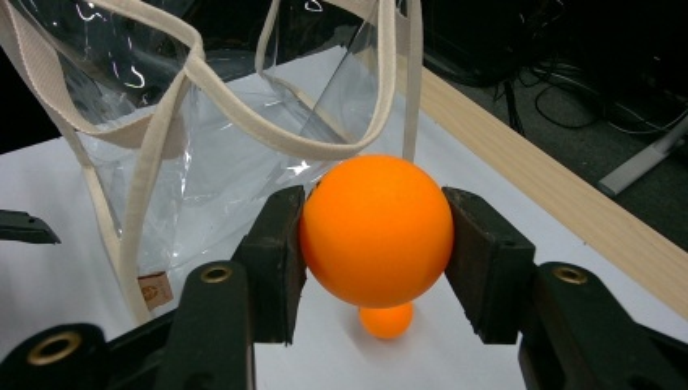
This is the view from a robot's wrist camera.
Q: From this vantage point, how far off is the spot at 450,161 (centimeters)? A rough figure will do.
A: Around 38 cm
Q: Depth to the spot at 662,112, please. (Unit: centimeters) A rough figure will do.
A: Around 143 cm
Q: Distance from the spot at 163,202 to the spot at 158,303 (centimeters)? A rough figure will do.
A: Around 12 cm
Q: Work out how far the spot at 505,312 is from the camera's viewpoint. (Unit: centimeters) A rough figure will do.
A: Around 7 cm
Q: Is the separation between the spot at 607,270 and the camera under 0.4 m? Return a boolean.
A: True
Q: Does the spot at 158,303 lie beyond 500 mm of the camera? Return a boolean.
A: False
